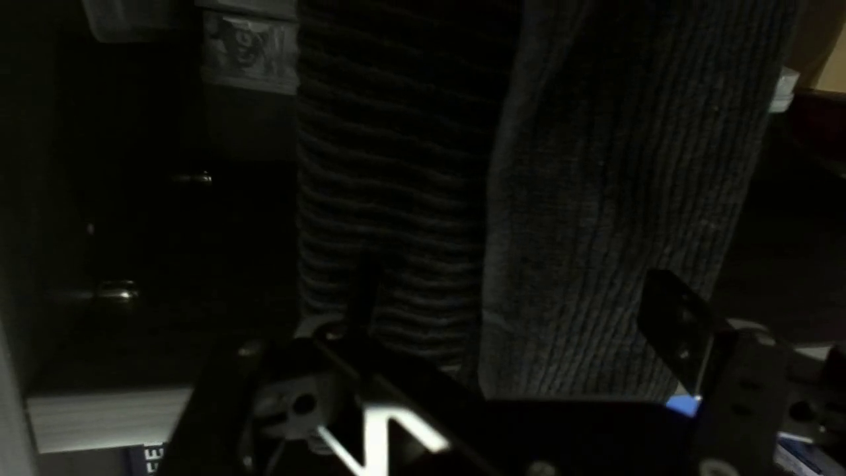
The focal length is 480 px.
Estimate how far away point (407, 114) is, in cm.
13.8
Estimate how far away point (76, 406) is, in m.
0.171
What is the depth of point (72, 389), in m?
0.172
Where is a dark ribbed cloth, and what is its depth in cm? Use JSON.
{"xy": [624, 139], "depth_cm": 13.6}
